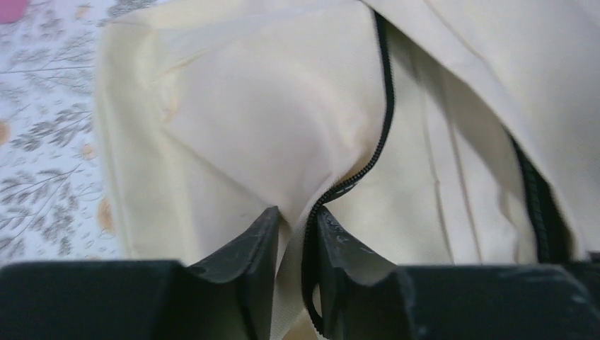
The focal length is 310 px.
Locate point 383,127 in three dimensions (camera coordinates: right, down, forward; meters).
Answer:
(0.043, -0.024, 0.161)

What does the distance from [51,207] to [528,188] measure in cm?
38.6

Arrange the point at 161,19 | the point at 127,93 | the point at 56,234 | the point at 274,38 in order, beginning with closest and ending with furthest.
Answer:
1. the point at 274,38
2. the point at 127,93
3. the point at 161,19
4. the point at 56,234

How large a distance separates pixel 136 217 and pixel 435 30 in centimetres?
20.4

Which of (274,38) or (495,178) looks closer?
(495,178)

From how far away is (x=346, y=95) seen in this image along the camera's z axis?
16.3 cm

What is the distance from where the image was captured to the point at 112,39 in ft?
0.688

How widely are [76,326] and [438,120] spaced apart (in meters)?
0.176

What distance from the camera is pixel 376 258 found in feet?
0.267

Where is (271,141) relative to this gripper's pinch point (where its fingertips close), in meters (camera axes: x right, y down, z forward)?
(-0.015, -0.037, 0.026)

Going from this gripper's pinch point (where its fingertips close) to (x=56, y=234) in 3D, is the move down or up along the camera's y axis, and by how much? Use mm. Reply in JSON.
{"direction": "down", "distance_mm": 41}

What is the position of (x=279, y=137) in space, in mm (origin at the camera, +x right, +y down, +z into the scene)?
(-12, -20, 173)

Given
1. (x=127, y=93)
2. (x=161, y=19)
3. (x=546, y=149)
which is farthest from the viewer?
(x=161, y=19)

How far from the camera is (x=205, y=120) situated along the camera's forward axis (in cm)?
19.4

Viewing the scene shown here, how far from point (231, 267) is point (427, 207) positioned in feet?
0.406

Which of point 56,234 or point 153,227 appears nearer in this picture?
point 153,227

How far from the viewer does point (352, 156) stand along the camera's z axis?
154 millimetres

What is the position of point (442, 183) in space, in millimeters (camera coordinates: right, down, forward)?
(75, 5, 162)

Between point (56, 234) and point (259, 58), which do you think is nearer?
point (259, 58)

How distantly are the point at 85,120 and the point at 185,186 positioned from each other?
0.602ft

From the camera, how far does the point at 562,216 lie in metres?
0.141

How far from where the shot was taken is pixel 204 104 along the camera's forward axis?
0.639ft

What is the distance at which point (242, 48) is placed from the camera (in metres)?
0.188

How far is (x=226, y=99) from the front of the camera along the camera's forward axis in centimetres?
18.8

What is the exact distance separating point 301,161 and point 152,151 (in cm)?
10.6

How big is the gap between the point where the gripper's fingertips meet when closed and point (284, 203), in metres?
0.023

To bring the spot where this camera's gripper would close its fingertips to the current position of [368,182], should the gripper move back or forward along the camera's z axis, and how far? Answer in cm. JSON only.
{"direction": "forward", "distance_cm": 2.1}
